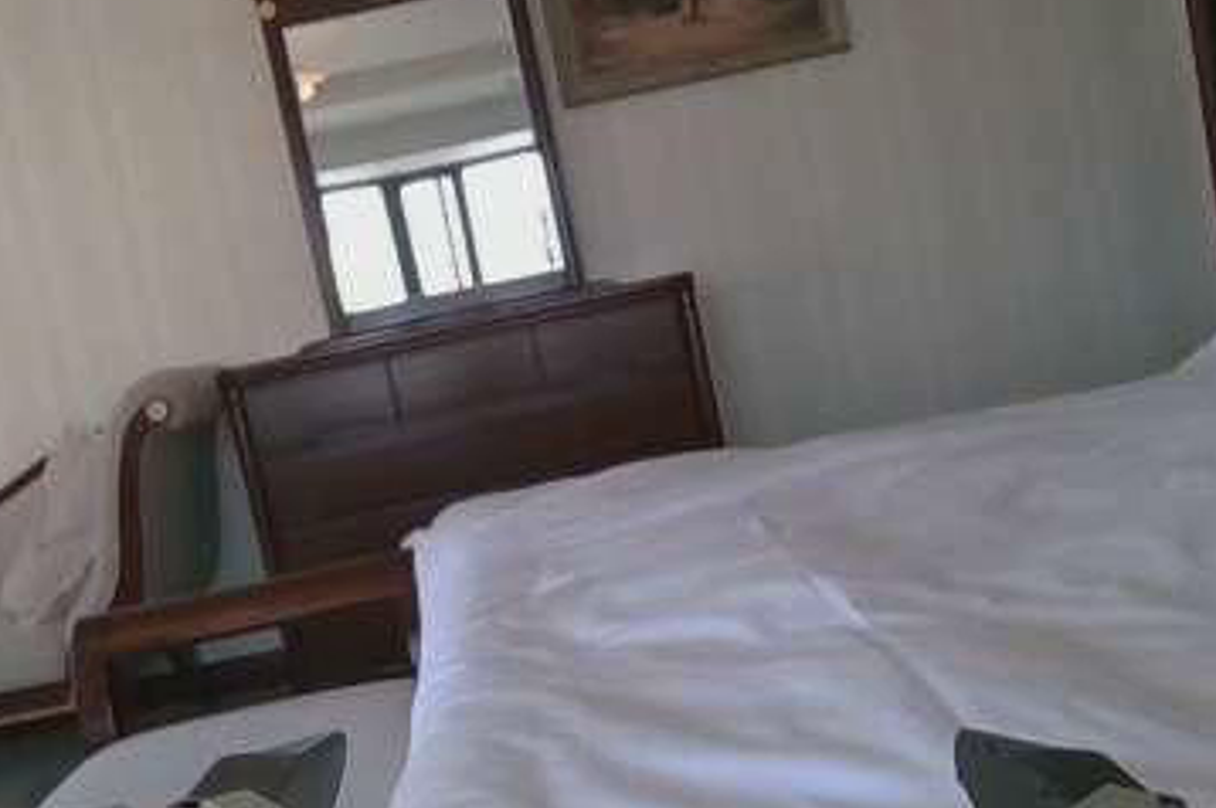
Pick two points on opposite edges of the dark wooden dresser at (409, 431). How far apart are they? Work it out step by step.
True size ≈ 112.8 cm
Opposite edges: (245, 473), (703, 358)
Apparent size = √((703 − 245)² + (473 − 358)²) = 472 px
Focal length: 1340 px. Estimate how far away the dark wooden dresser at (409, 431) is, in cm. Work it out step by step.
Depth = focal length × true size ÷ apparent size = 1340 × 112.8 ÷ 472 = 320.2 cm
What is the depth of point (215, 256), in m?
3.620
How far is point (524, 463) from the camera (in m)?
3.226
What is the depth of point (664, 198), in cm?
367.9
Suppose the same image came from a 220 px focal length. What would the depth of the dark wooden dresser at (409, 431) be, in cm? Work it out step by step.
Depth = focal length × true size ÷ apparent size = 220 × 112.8 ÷ 472 = 52.6 cm
